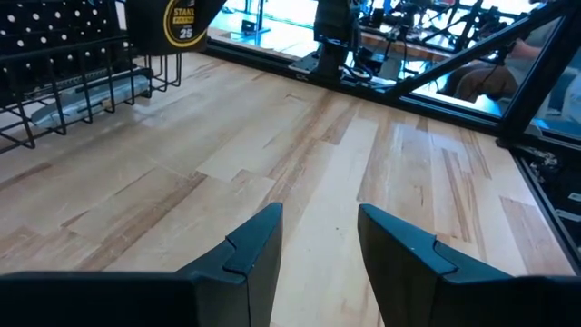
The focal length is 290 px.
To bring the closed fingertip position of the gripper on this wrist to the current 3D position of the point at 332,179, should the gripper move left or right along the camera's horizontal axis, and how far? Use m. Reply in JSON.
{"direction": "right", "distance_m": 0.038}

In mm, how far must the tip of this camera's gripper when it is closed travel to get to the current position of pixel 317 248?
171

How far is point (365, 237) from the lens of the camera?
9.5 cm

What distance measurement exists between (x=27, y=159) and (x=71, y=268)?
16.3 centimetres

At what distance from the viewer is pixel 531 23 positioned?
0.454 meters

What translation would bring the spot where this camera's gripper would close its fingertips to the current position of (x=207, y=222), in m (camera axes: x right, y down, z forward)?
(-0.090, 0.034, 0.164)

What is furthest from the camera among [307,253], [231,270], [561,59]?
[561,59]

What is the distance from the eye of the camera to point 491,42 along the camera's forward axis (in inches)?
19.00

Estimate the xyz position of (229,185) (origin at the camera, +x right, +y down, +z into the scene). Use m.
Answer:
(-0.070, 0.021, 0.321)

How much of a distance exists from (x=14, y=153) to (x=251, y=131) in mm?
263

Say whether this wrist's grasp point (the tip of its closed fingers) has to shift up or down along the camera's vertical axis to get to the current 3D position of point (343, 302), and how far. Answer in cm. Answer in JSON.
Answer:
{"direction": "down", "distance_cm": 8.8}

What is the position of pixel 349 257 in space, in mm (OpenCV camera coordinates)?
(51, 83, 267)

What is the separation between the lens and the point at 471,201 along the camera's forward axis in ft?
1.219

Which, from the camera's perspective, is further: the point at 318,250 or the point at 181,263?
the point at 318,250

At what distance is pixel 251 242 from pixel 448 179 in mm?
402

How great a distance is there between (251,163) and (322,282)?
17.3 cm

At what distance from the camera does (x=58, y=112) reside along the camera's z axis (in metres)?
0.330

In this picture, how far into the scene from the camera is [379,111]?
572 mm

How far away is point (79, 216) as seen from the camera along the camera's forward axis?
0.254 metres

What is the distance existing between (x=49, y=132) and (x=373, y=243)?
40.9cm

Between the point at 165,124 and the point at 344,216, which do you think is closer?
the point at 344,216

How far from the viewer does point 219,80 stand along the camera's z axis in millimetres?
564

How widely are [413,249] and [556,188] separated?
66.9 cm

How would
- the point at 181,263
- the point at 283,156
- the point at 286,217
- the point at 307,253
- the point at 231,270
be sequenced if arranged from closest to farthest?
the point at 231,270
the point at 181,263
the point at 307,253
the point at 286,217
the point at 283,156

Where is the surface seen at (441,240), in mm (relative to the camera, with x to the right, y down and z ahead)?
(155, 77, 305)

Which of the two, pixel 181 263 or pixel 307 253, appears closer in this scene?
pixel 181 263

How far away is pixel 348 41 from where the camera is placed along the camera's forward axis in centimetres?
56.0
